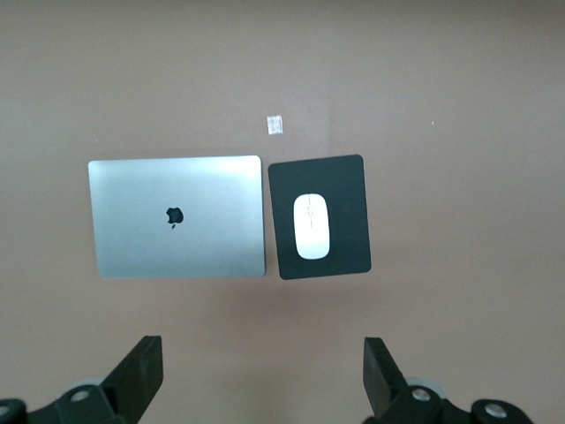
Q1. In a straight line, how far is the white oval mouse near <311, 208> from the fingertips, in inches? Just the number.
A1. 17.3

